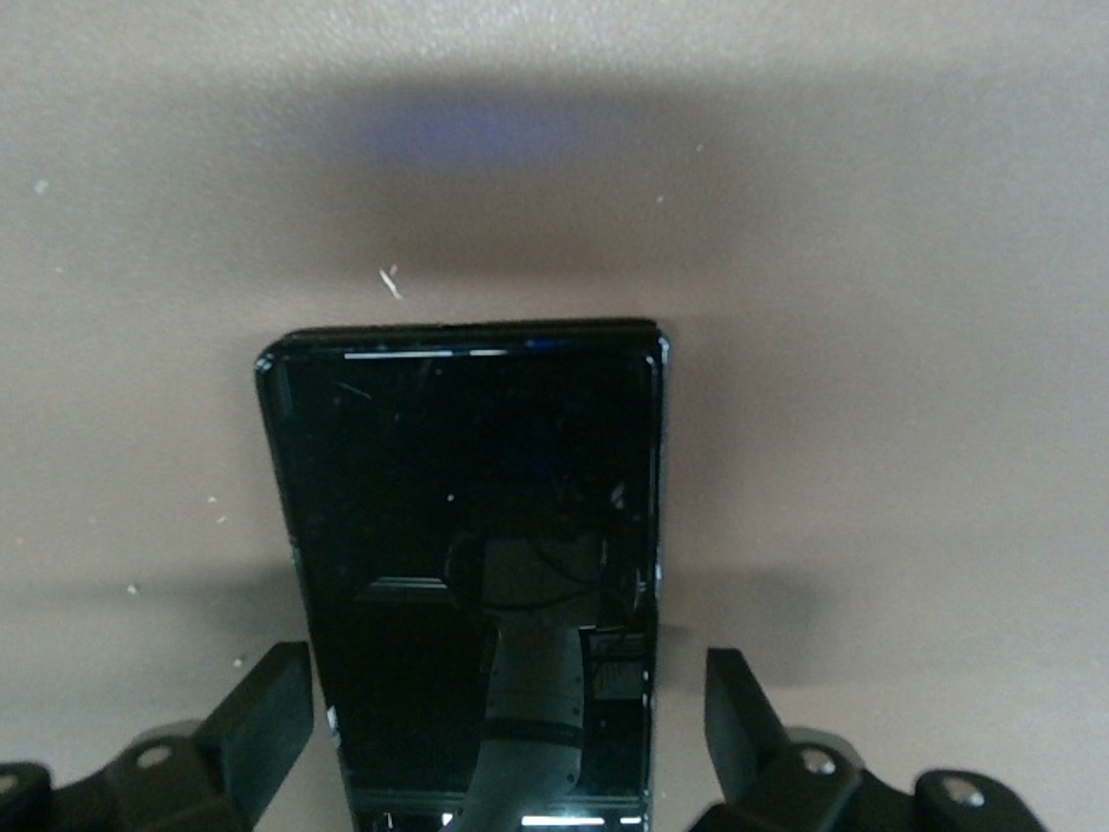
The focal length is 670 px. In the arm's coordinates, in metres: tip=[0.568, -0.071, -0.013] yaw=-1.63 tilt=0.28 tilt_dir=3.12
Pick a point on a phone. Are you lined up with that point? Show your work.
Phone: pixel (472, 574)
Going straight down, the gripper lands at: (514, 662)
Error right in the image ≈ -0.006 m
Error up in the image ≈ 0.040 m
Image right, in the arm's axes = (cos(yaw), sin(yaw)) = (cos(-1.63), sin(-1.63)) = (-0.059, -0.998)
Image up, in the arm's axes = (-sin(yaw), cos(yaw)) = (0.998, -0.059)
Move = error right × image right + error up × image up = -0.006 × (-0.059, -0.998) + 0.040 × (0.998, -0.059) = (0.040, 0.004) m
Target = tip + move = (0.568, -0.071) + (0.040, 0.004) = (0.608, -0.067) m
Length of the move = √(0.040² + 0.004²) = 0.040 m
Lined up (within 0.02 m)? 0.040 ≥ 0.02, so no
